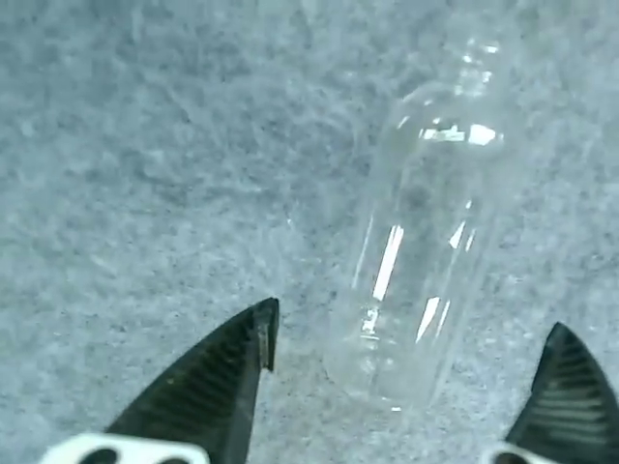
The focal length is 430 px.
The width across the bottle @ (446, 163) works out to 48 mm.
The estimated length of the bottle @ (446, 163) is 140 mm.
The bottle @ (446, 163) appears at a camera distance of 147 mm.
